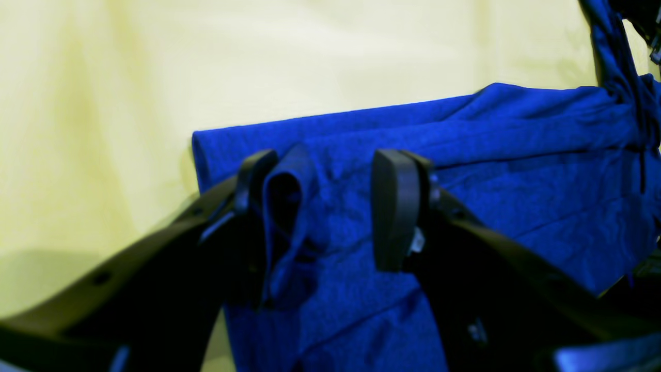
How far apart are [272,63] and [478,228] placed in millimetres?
130

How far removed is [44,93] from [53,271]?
0.071 meters

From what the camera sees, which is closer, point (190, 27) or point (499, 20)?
point (190, 27)

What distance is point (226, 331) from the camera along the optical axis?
0.141 metres

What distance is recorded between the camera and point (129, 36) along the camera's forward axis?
4.71 inches

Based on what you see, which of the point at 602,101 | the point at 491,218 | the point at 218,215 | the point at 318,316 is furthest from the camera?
the point at 602,101

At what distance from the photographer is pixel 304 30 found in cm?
15.9

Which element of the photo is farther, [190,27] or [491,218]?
[491,218]

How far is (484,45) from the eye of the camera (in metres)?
0.234

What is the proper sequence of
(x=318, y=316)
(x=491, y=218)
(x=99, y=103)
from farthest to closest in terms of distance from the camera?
(x=491, y=218) → (x=318, y=316) → (x=99, y=103)

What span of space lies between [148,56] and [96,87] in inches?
0.97

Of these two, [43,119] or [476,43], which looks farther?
[476,43]

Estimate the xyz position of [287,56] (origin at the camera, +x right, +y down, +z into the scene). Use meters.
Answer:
(-0.027, -0.073, 0.155)

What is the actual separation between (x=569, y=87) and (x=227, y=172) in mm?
363

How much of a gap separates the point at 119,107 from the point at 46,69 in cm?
2.7

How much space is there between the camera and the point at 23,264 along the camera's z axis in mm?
107

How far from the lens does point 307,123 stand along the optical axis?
0.521 ft

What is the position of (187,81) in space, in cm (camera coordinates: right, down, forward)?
(-6.9, -5.0, 13.1)

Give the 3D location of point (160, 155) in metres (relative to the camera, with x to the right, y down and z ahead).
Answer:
(-0.079, -0.015, 0.126)

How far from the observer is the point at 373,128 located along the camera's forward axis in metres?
0.181

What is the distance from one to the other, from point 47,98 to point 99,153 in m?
0.027

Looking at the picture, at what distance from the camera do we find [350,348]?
169 mm

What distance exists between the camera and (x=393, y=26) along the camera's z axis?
189 mm
